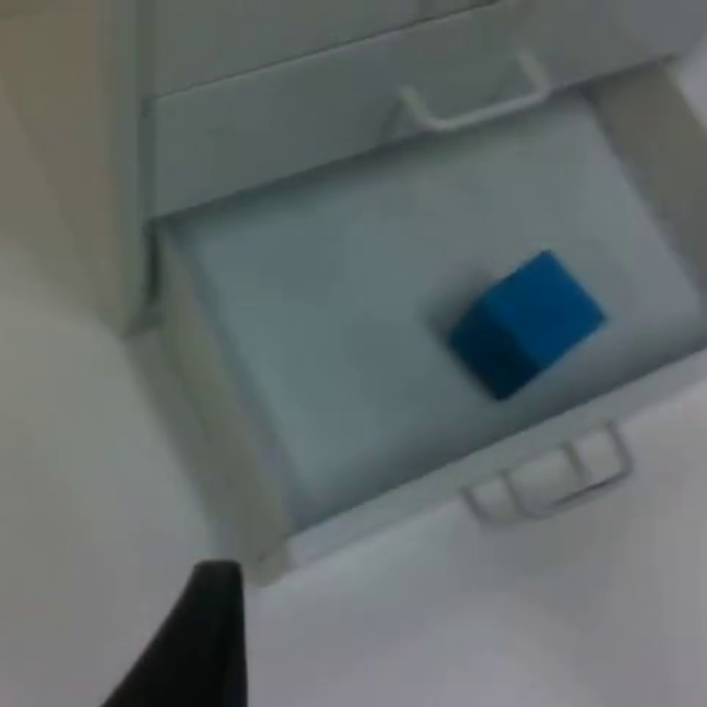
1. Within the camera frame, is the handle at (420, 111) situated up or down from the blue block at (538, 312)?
up
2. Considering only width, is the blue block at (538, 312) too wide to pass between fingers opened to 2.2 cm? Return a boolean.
True
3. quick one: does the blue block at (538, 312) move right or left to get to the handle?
left
